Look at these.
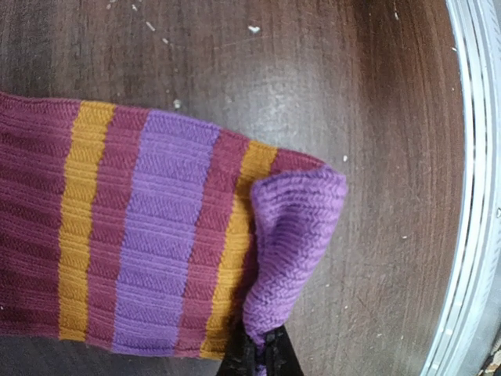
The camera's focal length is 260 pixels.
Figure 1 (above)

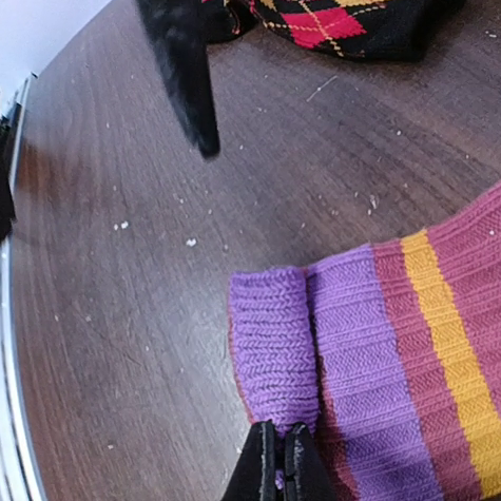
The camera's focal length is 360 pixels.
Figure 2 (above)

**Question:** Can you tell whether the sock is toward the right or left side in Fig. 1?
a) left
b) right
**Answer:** a

